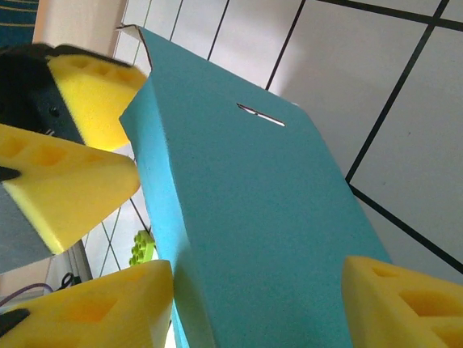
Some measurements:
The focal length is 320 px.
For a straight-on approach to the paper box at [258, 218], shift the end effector 0.1 centimetres to the right and 0.5 centimetres up.
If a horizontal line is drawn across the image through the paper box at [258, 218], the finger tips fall below it.
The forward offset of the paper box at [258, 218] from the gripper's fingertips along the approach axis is 2.0 centimetres.
